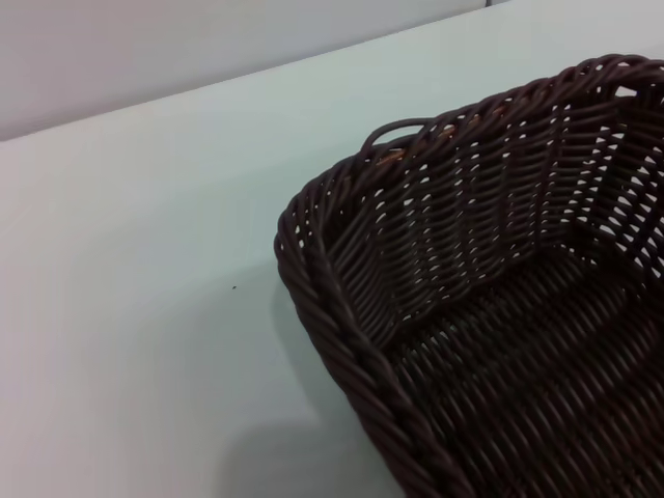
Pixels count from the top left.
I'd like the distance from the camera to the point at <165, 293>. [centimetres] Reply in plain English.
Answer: Measured from the camera, the point at <165, 293> is 34.2 centimetres away.
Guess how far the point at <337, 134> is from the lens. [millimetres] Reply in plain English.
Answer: The camera is separated from the point at <337, 134> by 409 millimetres.
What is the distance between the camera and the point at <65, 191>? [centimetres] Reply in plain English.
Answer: The camera sees the point at <65, 191> at a depth of 39.6 centimetres.
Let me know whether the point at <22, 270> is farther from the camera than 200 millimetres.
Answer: Yes
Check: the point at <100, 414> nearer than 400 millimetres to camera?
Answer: Yes
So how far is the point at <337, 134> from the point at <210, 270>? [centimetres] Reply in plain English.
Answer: The segment joining the point at <337, 134> and the point at <210, 270> has a length of 12.7 centimetres.
